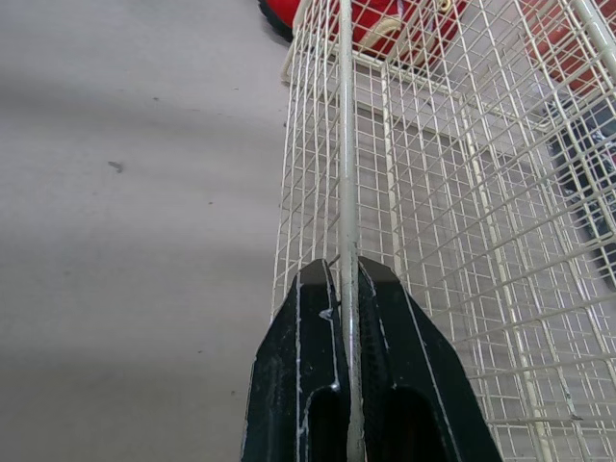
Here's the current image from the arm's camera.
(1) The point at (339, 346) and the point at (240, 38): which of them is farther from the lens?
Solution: The point at (240, 38) is further away.
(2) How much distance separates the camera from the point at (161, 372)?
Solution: Roughly 0.151 m from the viewpoint.
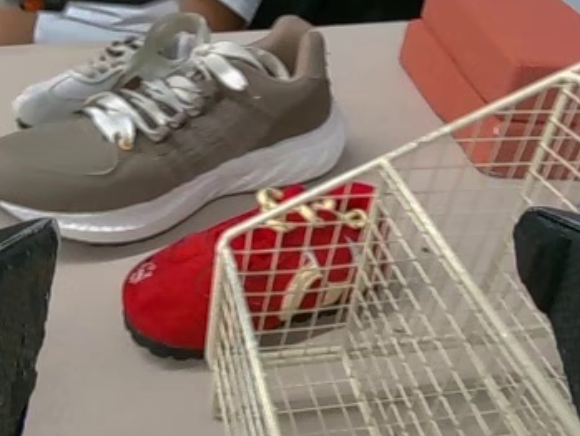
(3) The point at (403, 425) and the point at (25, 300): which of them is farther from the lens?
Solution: The point at (403, 425) is further away.
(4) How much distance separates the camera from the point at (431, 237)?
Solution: Roughly 0.224 m from the viewpoint.
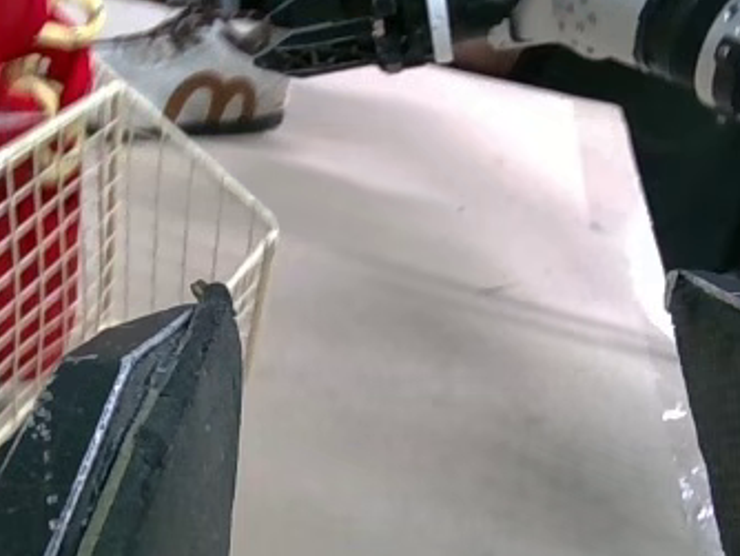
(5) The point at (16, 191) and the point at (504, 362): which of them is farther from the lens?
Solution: The point at (504, 362) is further away.
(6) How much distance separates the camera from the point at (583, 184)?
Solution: Roughly 0.628 m from the viewpoint.
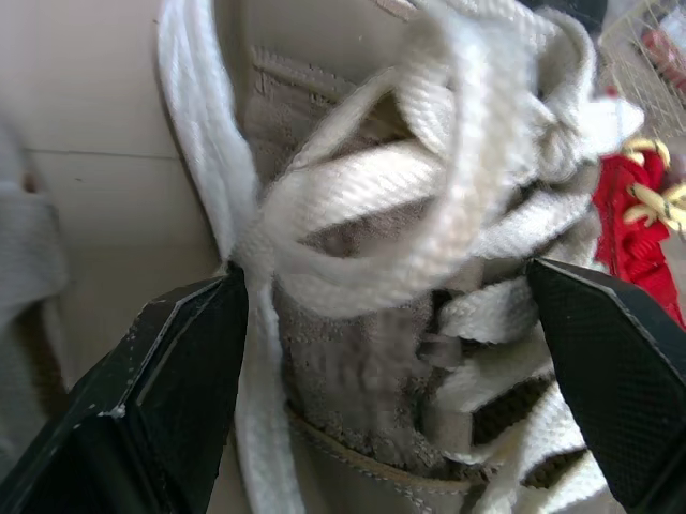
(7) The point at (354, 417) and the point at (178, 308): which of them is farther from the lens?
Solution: The point at (354, 417) is further away.
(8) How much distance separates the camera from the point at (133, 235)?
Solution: Roughly 0.124 m from the viewpoint.
